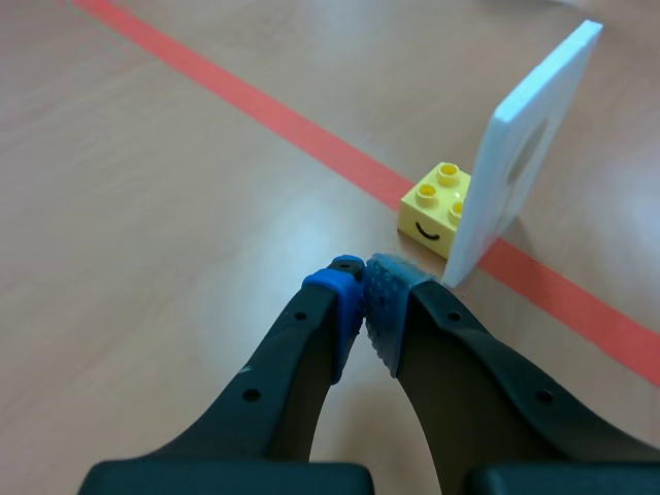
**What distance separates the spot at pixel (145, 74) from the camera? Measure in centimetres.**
25 centimetres

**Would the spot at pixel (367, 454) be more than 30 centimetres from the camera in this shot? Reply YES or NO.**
NO

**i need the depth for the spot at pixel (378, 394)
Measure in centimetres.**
14 centimetres

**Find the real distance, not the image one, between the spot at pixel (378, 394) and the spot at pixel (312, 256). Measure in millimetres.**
64 millimetres

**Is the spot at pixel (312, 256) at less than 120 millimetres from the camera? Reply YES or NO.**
NO

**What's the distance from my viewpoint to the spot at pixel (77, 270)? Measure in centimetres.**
17 centimetres

